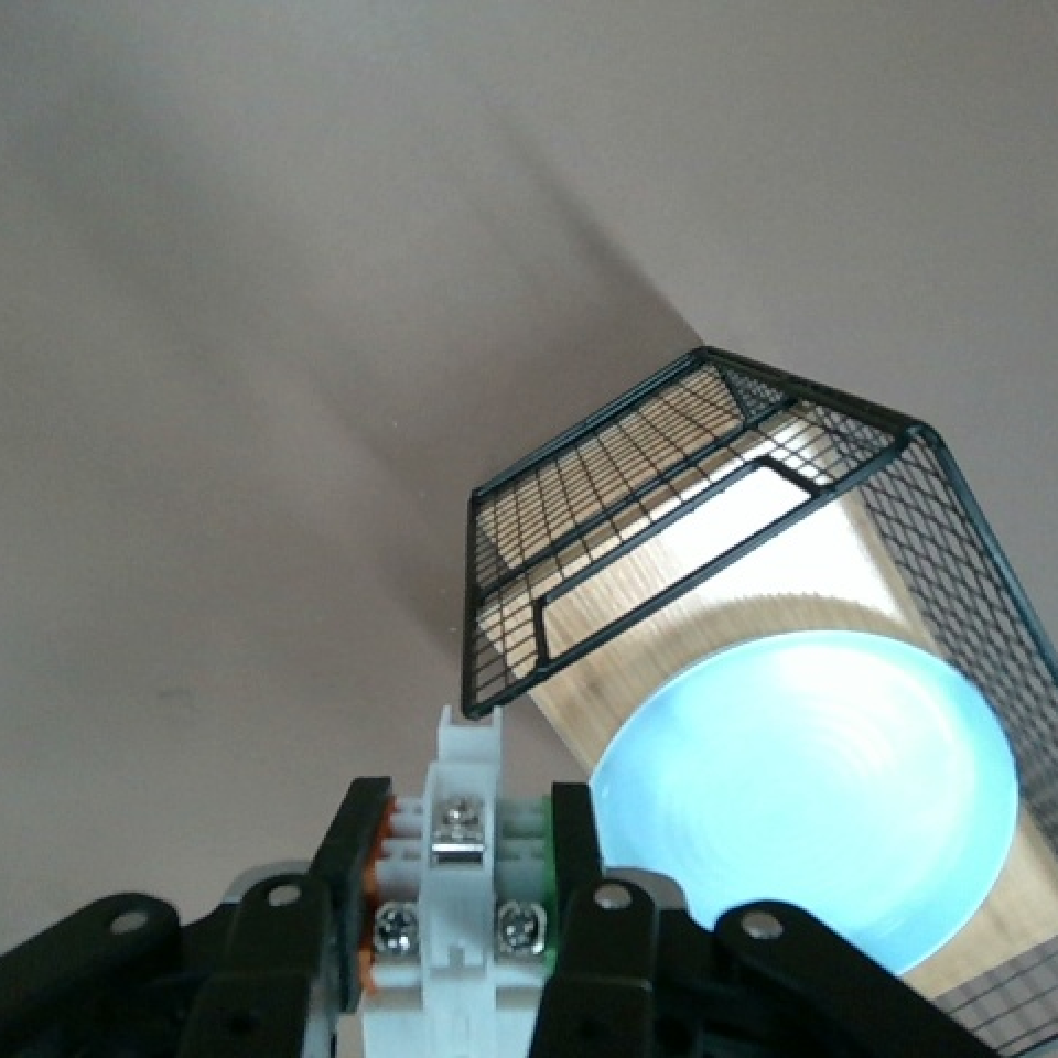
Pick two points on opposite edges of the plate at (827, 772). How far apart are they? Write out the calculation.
True size ≈ 17.6 cm
Opposite edges: (612, 738), (1013, 834)
Size in the image = √((1013 − 612)² + (834 − 738)²) = 412 px
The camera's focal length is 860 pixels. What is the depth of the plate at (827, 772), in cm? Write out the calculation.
Distance from the camera = focal length × true size ÷ size in the image = 860 × 17.6 ÷ 412 = 36.7 cm
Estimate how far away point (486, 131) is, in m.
0.43
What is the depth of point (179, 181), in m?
0.44
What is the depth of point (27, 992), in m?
0.10
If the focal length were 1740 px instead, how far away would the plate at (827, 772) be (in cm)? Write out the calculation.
Distance from the camera = focal length × true size ÷ size in the image = 1740 × 17.6 ÷ 412 = 74.3 cm
